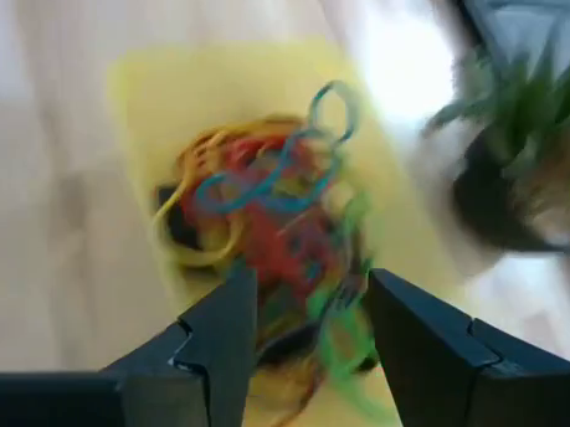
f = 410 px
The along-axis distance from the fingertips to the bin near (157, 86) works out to 6.6 inches.
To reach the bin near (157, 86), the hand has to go left.
